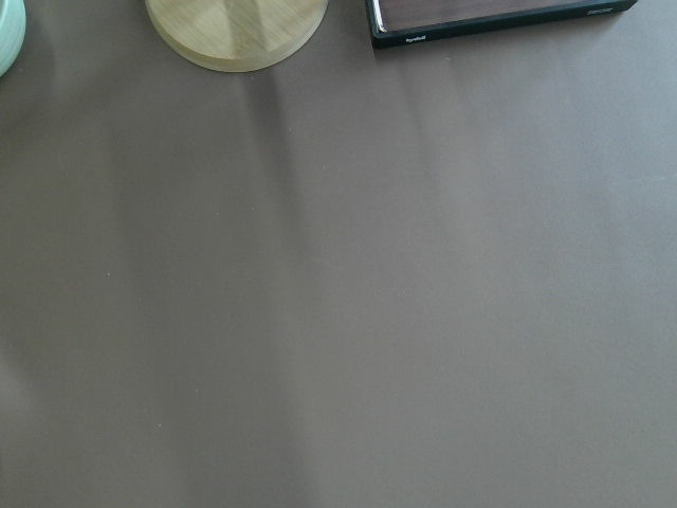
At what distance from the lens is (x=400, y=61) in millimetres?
386

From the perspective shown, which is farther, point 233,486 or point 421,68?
point 421,68

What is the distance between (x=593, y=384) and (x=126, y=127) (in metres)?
0.407

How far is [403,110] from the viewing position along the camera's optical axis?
0.382m

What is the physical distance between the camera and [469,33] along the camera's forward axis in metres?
0.385

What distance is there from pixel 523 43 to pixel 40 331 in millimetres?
435

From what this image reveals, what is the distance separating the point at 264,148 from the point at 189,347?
0.162m

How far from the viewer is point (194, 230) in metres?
0.376

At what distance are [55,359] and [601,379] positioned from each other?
40.8 cm

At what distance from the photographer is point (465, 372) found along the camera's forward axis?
1.191 feet

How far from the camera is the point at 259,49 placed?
378 mm

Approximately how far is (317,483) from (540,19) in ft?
1.285

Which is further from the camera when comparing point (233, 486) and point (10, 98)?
point (10, 98)

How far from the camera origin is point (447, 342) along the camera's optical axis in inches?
14.39

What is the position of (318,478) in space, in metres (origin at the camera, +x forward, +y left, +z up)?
(0.358, 0.015, -0.166)

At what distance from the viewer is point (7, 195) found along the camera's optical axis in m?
0.381

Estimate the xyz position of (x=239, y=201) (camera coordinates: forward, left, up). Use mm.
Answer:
(378, 77, 39)

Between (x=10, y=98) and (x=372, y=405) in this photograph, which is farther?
(x=10, y=98)

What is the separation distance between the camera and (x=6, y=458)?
363 millimetres

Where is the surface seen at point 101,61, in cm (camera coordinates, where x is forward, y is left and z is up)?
(39.0, 19.1, 15.2)

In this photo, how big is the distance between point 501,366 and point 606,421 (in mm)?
85
